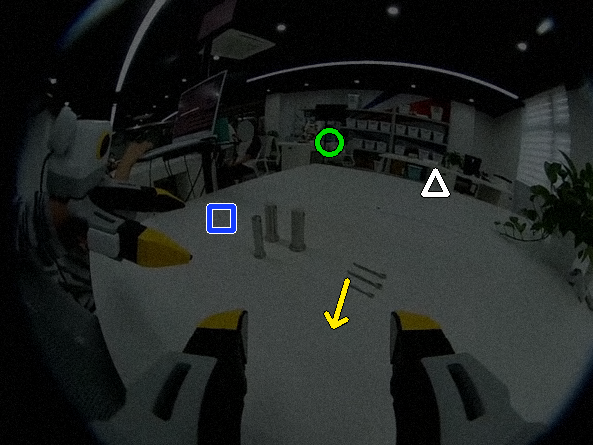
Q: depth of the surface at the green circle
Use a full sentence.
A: The picture puts the surface at the green circle at a depth of 3.66m.
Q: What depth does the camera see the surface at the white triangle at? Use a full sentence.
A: The range from the camera to the surface at the white triangle is 2.24m.
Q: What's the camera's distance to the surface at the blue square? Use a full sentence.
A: The camera is separated from the surface at the blue square by 0.40m.
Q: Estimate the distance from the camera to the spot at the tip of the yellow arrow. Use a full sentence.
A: The depth at the spot at the tip of the yellow arrow is 0.18m.
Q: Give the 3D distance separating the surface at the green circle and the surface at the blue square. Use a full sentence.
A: distance from the surface at the green circle to the surface at the blue square is roughly 3.71m
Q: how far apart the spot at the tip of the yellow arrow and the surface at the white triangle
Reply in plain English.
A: Straight-line distance, the spot at the tip of the yellow arrow to the surface at the white triangle: 2.76m.
